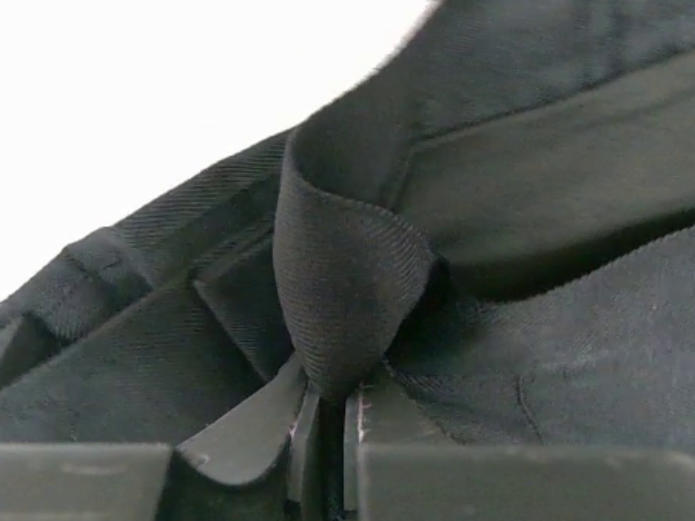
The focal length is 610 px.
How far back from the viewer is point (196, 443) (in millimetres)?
82

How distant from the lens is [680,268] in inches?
5.74

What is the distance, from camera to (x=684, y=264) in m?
0.146

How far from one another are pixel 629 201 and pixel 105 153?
11.9cm

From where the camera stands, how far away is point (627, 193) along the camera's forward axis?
0.466 feet

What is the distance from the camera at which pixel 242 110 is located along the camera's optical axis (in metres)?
0.124

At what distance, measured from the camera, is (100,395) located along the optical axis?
0.480ft

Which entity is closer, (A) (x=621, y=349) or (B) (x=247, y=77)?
(B) (x=247, y=77)

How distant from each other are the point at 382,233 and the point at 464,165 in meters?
0.033

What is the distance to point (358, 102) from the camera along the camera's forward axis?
0.126 metres

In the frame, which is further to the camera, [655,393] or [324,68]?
[655,393]

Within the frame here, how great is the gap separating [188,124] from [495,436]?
0.106 m

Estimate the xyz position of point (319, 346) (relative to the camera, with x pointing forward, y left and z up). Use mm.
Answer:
(116, 5, -16)

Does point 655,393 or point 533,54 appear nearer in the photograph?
point 533,54

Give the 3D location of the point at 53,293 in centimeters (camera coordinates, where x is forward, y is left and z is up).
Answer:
(13.9, 6.7, -0.8)

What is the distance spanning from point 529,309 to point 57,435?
4.75 inches

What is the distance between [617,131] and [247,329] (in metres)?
0.097

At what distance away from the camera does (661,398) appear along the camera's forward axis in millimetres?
155

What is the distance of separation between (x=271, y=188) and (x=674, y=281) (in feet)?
0.329

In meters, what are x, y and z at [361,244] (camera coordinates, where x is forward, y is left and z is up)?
(0.118, -0.003, 0.003)

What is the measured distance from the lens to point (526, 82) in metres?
0.135
